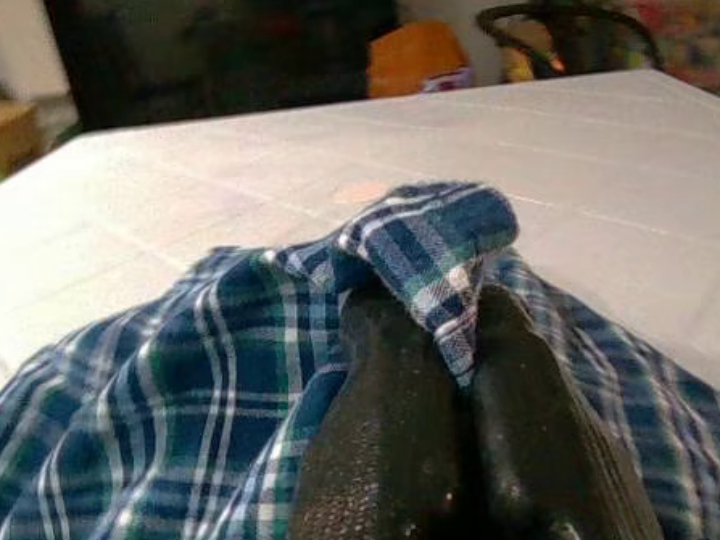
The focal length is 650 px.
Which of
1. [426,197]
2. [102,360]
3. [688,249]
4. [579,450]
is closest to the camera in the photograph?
[579,450]

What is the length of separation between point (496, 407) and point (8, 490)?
179 mm

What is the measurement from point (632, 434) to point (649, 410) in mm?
16

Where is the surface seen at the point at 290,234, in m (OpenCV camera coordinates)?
(-0.048, -0.024, 0.462)

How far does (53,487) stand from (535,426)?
15.6cm

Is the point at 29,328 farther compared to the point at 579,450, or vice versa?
the point at 29,328

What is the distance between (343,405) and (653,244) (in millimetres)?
338

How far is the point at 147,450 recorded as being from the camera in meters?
0.168

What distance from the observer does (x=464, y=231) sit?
0.081 m

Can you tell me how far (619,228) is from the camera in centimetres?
38.6

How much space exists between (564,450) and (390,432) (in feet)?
0.053

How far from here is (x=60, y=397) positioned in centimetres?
20.4

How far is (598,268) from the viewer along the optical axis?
0.343 m

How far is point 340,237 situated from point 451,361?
0.025 metres

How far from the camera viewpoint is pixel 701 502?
16.4cm

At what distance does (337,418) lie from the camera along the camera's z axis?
6.6 centimetres

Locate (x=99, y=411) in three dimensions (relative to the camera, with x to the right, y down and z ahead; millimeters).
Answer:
(-69, 38, 176)

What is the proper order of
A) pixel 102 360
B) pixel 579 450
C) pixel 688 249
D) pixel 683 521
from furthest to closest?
1. pixel 688 249
2. pixel 102 360
3. pixel 683 521
4. pixel 579 450

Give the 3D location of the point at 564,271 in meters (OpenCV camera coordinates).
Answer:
(0.109, 0.001, 0.343)

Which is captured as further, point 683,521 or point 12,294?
point 12,294

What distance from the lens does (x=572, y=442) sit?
0.060 m

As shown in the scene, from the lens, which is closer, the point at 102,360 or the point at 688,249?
the point at 102,360

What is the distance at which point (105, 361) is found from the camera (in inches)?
8.07
